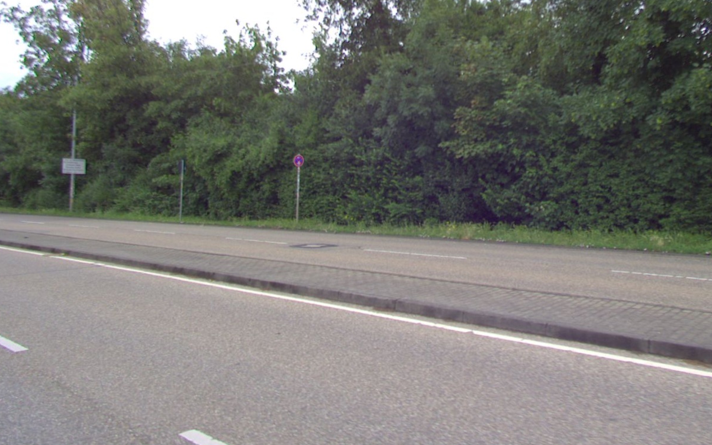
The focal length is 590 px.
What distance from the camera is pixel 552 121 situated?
1576 centimetres

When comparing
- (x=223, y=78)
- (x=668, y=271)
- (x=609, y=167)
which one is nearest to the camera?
(x=668, y=271)

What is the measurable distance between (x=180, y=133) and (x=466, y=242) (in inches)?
878

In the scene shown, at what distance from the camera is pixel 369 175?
67.1ft

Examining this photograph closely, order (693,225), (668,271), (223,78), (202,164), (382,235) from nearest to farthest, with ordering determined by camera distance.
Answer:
1. (668,271)
2. (693,225)
3. (382,235)
4. (202,164)
5. (223,78)

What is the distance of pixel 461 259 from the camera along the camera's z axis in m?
12.2

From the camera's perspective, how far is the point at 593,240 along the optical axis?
14.3 metres

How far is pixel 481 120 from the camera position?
680 inches

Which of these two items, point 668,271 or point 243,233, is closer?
point 668,271

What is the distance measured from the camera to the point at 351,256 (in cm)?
1310

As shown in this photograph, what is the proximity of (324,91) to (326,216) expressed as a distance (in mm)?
5701

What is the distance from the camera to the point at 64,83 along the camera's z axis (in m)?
41.1

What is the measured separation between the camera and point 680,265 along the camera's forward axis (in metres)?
10.7

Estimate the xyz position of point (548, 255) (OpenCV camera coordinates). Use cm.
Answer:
(422, 70, 1273)

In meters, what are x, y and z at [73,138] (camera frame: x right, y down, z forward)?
(-17.55, -5.15, 38.04)

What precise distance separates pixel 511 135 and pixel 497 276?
8.27 meters

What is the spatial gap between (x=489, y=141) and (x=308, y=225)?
7715 millimetres

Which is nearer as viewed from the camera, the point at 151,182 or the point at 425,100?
the point at 425,100

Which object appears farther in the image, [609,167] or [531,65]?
[531,65]

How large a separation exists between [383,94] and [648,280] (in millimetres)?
11788

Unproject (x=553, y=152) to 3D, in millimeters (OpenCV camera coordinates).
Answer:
(5548, -1888, 16145)

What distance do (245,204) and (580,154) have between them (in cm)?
1471

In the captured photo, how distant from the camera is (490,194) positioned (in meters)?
19.1
